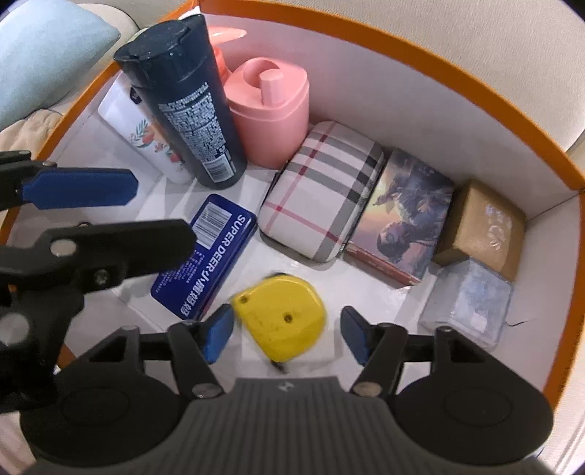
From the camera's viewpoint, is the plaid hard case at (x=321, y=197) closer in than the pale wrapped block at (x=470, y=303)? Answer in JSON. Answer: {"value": false}
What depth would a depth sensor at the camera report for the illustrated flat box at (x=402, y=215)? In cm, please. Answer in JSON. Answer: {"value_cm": 17.3}
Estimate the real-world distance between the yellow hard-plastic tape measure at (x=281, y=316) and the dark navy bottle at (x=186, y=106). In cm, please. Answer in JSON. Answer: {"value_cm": 12.4}
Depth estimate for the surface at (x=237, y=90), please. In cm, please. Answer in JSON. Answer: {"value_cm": 13.4}
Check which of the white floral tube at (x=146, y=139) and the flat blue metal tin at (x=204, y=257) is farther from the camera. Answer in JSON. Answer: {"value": "flat blue metal tin"}
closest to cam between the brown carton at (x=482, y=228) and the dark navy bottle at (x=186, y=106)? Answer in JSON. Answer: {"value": "dark navy bottle"}
